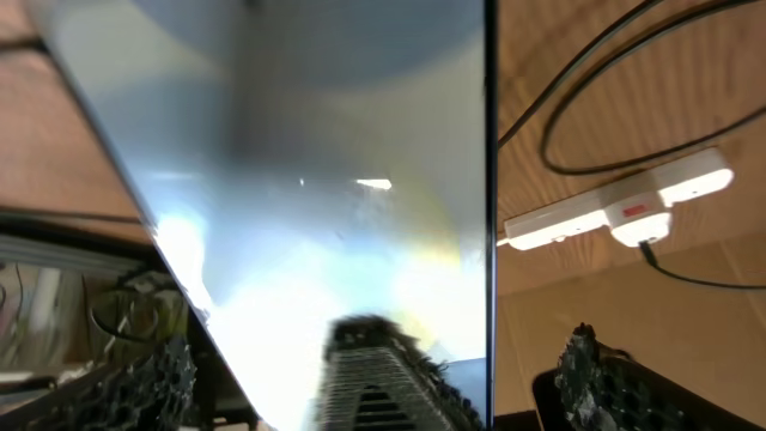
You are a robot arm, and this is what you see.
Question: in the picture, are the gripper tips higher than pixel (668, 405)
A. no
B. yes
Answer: B

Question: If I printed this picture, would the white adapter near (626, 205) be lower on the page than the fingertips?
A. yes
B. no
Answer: B

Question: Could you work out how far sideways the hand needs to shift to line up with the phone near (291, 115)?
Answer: left by 1.5cm

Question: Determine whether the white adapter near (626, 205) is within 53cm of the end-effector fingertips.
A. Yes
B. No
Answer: A

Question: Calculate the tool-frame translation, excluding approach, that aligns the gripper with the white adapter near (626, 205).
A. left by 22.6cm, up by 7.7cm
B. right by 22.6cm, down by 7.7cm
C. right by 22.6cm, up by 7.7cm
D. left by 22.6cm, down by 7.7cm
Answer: B

